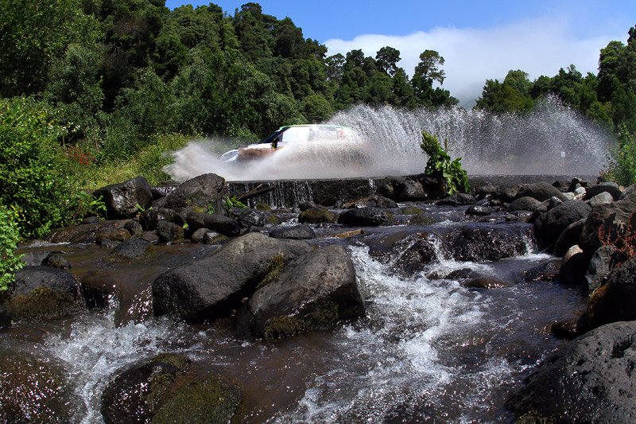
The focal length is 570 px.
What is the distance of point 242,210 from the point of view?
12.0 metres

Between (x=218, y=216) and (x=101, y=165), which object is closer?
(x=218, y=216)

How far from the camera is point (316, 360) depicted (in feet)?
17.1

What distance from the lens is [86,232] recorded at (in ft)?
35.2

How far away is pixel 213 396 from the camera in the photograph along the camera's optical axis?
4.43 m

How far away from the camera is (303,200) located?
1441 cm

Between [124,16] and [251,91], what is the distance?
22672 mm

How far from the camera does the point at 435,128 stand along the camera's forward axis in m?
21.7

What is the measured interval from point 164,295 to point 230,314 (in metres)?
0.78

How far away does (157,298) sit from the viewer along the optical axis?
6.52 m

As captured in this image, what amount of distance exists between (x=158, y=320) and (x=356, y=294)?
7.34ft

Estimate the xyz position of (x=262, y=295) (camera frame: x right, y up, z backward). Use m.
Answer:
(-0.59, -0.90, -6.13)

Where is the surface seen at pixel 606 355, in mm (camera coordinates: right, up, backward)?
(1951, -969, -3867)

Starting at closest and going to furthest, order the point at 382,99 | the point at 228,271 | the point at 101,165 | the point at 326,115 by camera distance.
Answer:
the point at 228,271, the point at 101,165, the point at 326,115, the point at 382,99

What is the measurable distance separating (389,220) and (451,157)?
11.0m

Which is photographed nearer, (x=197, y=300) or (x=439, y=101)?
(x=197, y=300)

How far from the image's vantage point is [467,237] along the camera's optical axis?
889 centimetres

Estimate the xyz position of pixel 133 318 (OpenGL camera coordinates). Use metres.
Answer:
(-2.10, -1.22, -6.52)

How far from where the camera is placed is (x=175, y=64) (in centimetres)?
4078

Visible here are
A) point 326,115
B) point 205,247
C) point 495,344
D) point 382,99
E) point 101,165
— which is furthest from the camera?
point 382,99

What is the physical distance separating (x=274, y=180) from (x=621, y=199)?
28.2ft

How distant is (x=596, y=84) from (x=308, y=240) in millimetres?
48554

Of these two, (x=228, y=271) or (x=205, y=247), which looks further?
(x=205, y=247)
